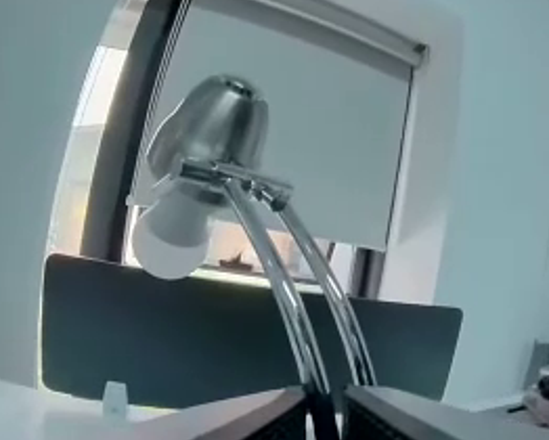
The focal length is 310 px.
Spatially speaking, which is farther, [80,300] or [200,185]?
[80,300]

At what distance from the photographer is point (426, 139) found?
81.0cm

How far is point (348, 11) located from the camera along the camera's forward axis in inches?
32.04

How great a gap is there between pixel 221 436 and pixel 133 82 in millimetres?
883

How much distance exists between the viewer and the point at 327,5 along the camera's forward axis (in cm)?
80.4

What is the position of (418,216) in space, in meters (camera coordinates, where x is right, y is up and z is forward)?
(0.383, 0.011, 0.790)

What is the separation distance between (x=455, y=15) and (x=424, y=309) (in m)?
0.81

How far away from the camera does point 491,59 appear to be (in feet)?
2.45

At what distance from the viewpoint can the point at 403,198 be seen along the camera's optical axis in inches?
33.92

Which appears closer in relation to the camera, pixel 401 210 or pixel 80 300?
pixel 80 300

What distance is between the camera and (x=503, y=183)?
747 mm

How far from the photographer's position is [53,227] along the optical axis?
0.67 metres

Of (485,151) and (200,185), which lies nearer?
(200,185)

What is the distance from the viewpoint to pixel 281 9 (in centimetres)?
79.7

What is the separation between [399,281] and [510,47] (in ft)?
2.75

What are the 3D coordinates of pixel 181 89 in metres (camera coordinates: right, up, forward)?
(-0.240, 0.329, 0.777)

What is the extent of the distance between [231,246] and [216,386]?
62.0cm

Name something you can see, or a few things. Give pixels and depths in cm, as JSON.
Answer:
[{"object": "stem", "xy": [294, 309], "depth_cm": 11.4}]
